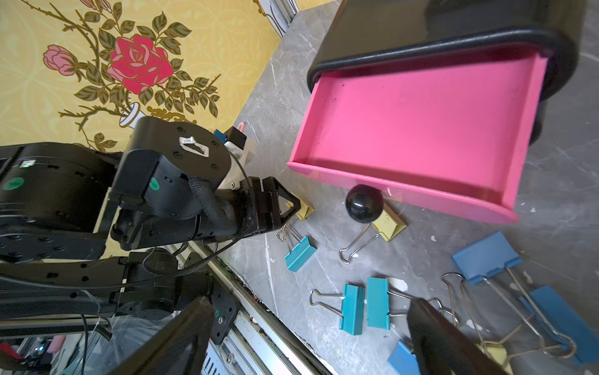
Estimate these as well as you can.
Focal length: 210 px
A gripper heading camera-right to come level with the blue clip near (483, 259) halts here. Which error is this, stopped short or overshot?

Stopped short.

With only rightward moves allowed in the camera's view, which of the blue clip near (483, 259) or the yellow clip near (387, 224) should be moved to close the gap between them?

The yellow clip.

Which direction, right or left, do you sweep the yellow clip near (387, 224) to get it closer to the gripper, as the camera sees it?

Left.

